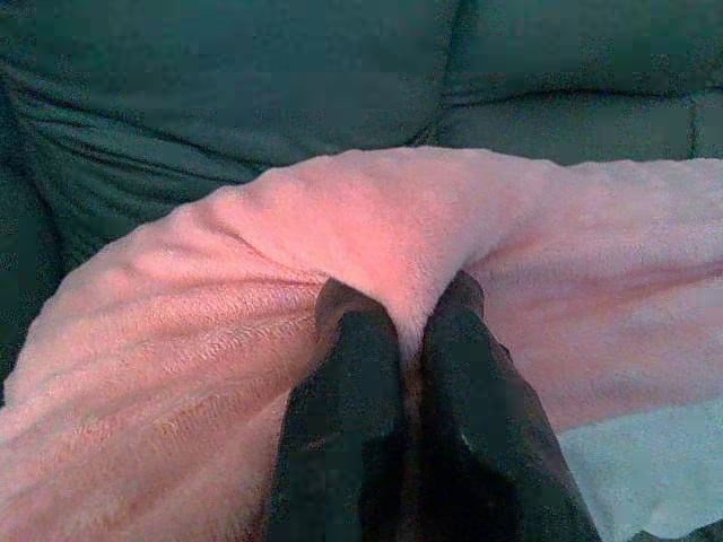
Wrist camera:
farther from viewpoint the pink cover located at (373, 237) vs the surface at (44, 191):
surface at (44, 191)
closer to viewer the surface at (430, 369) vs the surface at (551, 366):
surface at (430, 369)
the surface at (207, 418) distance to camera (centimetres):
8.4
